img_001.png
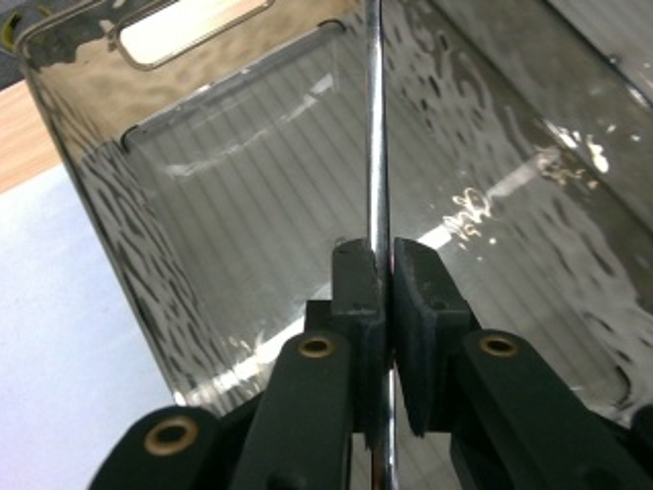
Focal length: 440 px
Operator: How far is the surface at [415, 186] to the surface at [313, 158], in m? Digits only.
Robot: 0.057
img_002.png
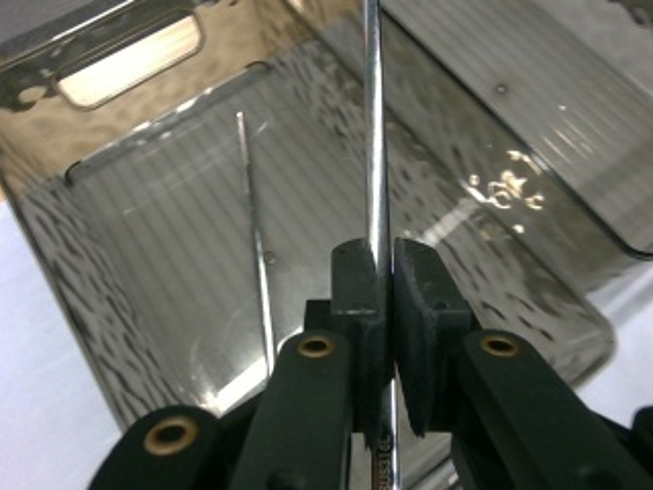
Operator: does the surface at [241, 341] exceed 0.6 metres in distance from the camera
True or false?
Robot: False.
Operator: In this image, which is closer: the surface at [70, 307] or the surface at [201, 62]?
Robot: surface at [70, 307]
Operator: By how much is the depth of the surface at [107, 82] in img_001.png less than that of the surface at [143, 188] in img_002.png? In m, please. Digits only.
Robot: 0.039
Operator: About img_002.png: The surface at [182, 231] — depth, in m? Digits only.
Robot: 0.259
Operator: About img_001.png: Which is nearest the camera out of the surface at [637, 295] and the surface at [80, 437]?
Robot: surface at [637, 295]
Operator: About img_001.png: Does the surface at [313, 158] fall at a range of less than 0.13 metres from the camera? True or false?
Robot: False.
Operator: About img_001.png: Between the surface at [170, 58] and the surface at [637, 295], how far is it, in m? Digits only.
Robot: 0.244
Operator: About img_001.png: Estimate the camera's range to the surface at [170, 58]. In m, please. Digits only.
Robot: 0.240
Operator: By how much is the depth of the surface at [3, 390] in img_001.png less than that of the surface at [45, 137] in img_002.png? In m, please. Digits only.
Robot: 0.044
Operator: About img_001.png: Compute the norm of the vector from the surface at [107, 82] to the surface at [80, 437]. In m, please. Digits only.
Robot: 0.175
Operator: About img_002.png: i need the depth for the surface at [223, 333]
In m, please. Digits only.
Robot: 0.234
